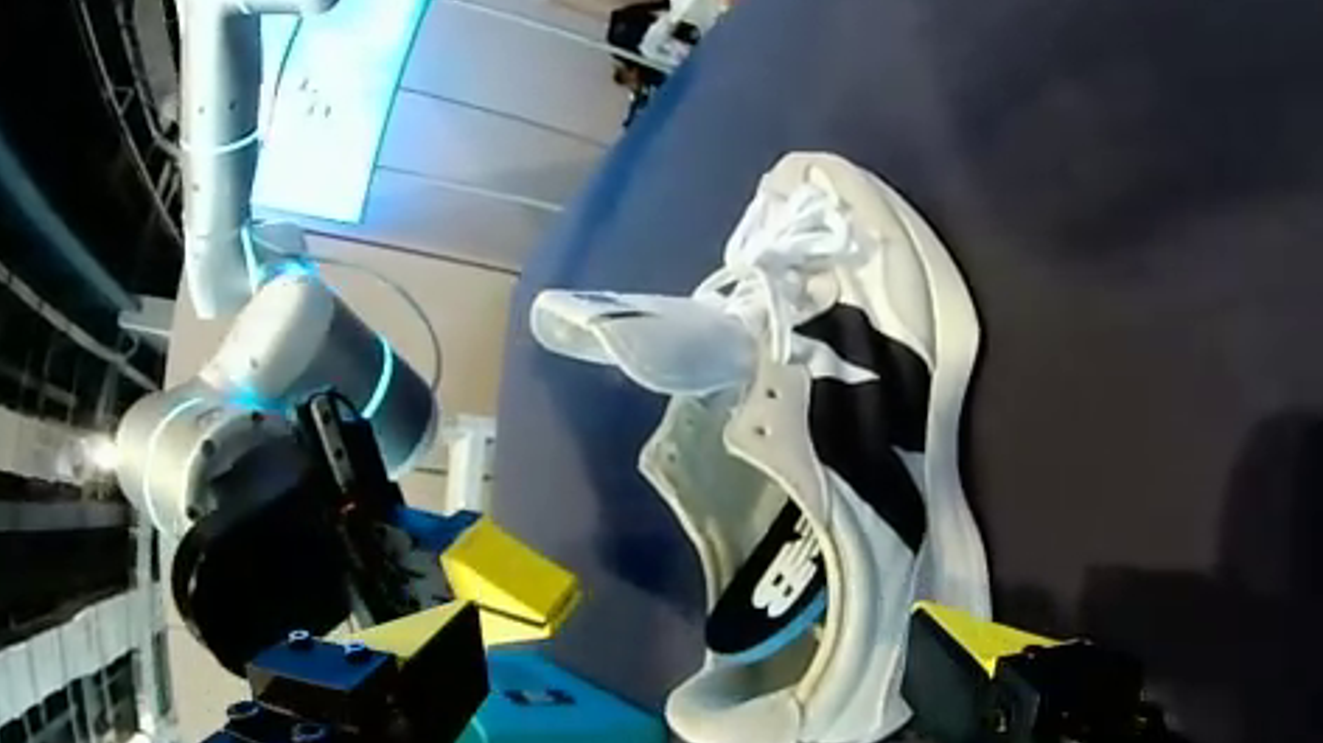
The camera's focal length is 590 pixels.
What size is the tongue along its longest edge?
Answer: approximately 8.0 centimeters
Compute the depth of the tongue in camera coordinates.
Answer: approximately 17.8 centimeters
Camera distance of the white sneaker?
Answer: approximately 20.7 centimeters
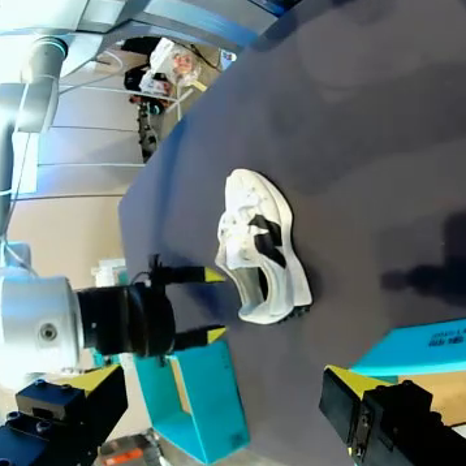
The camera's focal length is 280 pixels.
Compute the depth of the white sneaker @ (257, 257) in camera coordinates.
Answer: approximately 41.7 centimeters
